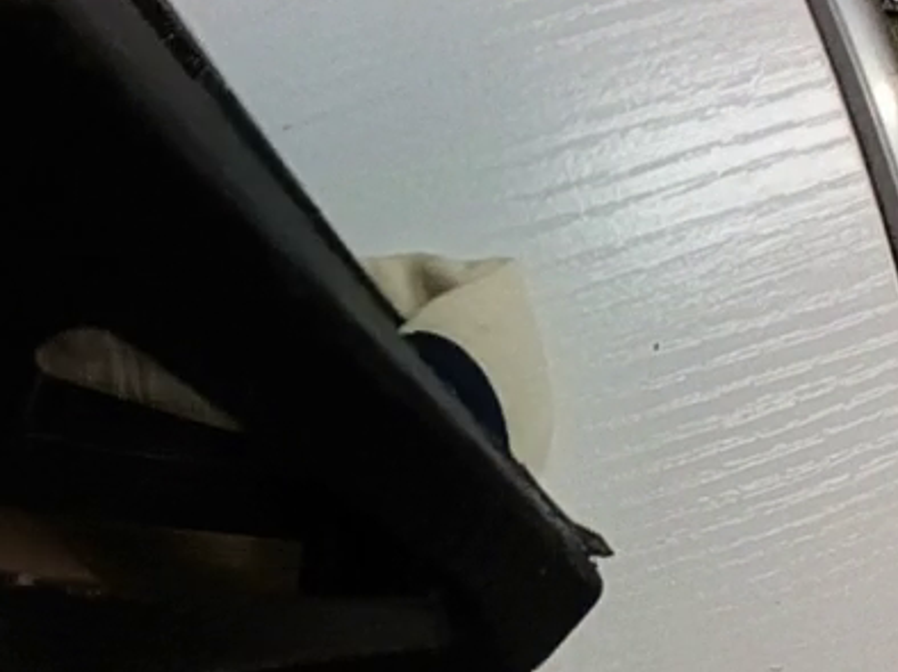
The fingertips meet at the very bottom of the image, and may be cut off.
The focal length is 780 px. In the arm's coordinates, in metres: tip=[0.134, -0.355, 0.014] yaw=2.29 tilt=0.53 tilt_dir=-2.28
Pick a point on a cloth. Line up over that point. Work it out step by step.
Cloth: at (472, 304)
Spot straight below the gripper: (441, 663)
Gap right in the image ≈ 0.004 m
Gap up in the image ≈ 0.048 m
Image right, in the arm's axes = (cos(yaw), sin(yaw)) = (cos(2.29), sin(2.29)) = (-0.659, 0.752)
Image up, in the arm's axes = (-sin(yaw), cos(yaw)) = (-0.752, -0.659)
Move = gap right × image right + gap up × image up = 0.004 × (-0.659, 0.752) + 0.048 × (-0.752, -0.659) = (-0.039, -0.029) m
Goal = tip + move = (0.134, -0.355) + (-0.039, -0.029) = (0.095, -0.384) m
Length of the move = √((-0.039)² + (-0.029)²) = 0.049 m
Lined up already (within 0.02 m)? 0.049 ≥ 0.02, so no
